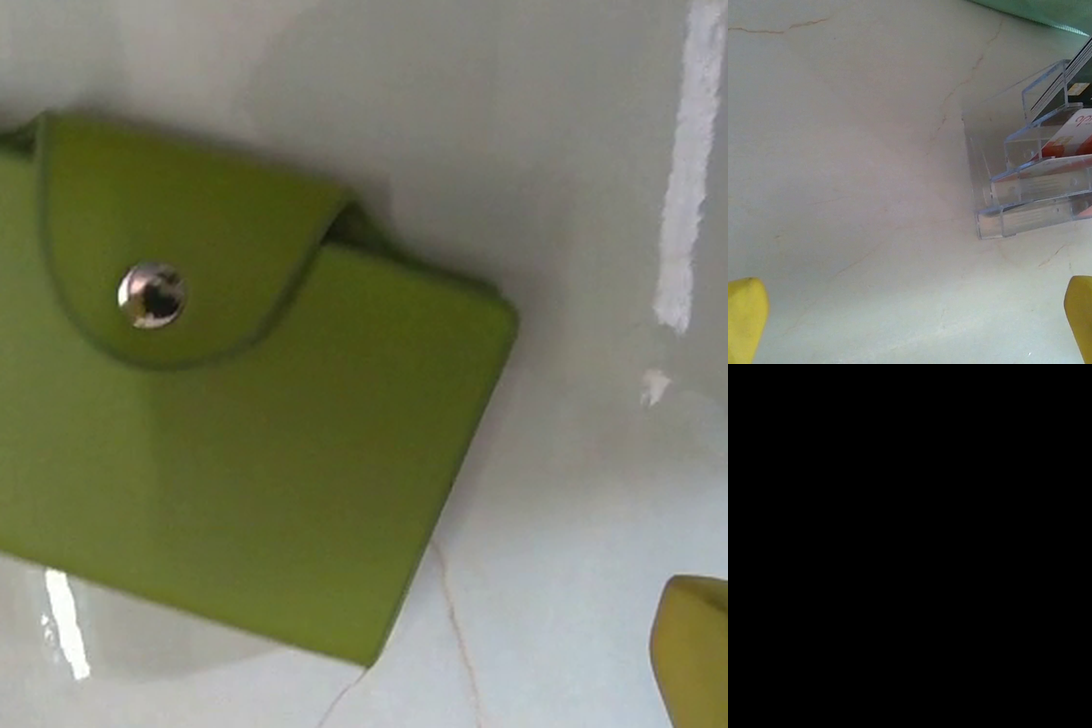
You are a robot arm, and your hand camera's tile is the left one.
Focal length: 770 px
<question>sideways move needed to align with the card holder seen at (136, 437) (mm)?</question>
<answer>23 mm left</answer>
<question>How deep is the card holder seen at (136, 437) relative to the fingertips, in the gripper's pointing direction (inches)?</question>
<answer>1.4 in</answer>
